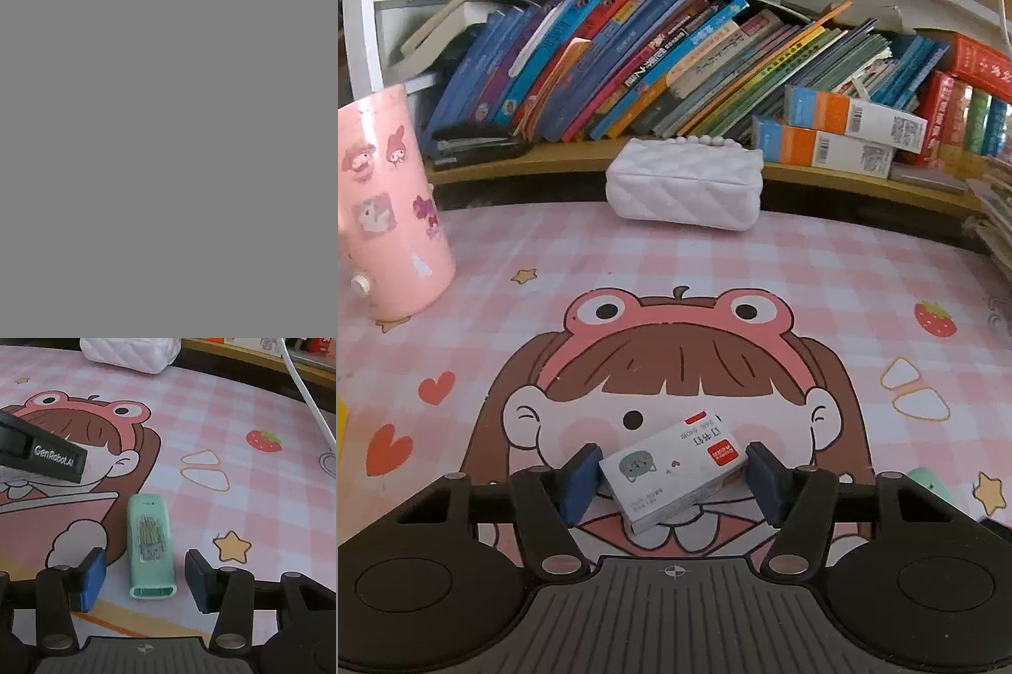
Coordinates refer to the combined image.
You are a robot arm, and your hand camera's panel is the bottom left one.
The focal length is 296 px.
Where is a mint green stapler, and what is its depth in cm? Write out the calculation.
Pixel: (151, 545)
Edge pixels: (126, 548), (171, 544)
Size in pixels = √((171 - 126)² + (548 - 544)²) = 45 px
Physical size ≈ 2.1 cm
Distance from the camera = focal length · physical size / size in pixels = 296 · 2.1 / 45 = 13.8 cm
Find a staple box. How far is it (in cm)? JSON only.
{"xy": [8, 476], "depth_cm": 20.6}
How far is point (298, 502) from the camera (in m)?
0.21
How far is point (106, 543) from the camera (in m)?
0.18
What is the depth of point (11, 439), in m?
0.11
